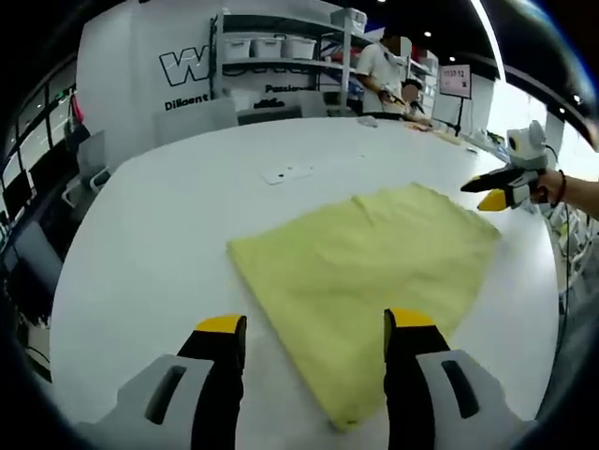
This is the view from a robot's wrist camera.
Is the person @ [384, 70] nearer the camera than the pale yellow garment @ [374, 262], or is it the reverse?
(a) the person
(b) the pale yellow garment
(b)
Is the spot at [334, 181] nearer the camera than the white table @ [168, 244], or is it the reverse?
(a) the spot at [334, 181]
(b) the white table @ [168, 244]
(b)
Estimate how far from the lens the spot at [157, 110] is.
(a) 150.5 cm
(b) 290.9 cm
(a)
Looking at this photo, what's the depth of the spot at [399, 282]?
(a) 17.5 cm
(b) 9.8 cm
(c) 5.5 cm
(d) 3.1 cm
(a)
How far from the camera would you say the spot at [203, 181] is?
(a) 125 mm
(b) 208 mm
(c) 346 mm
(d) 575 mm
(c)
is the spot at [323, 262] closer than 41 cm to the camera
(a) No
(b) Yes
(b)
